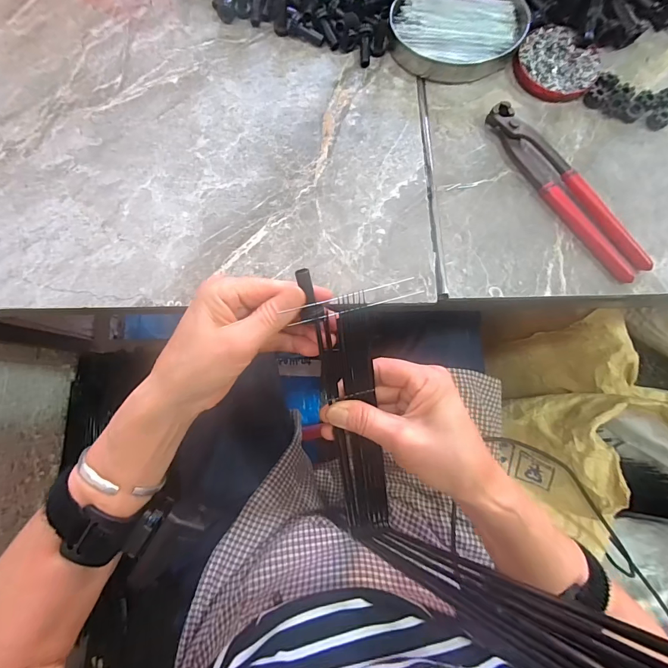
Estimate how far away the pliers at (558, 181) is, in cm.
34.4
